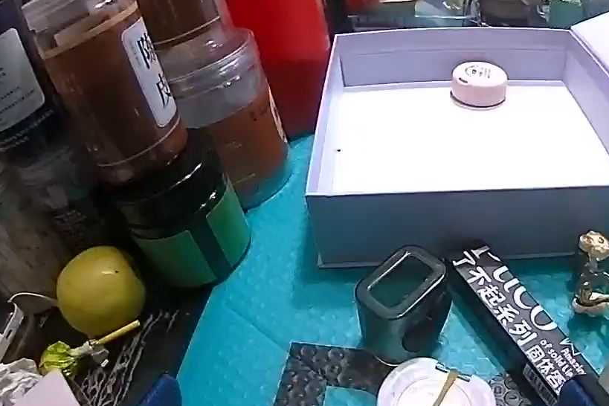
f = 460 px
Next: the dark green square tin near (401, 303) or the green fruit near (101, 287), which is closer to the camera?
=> dark green square tin
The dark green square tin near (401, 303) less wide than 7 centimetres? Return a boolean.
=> true
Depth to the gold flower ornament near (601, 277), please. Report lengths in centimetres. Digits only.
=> 21.4
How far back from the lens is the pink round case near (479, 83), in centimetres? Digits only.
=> 36.6
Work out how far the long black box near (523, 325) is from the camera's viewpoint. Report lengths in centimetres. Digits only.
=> 21.4
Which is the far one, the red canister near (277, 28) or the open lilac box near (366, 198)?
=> red canister
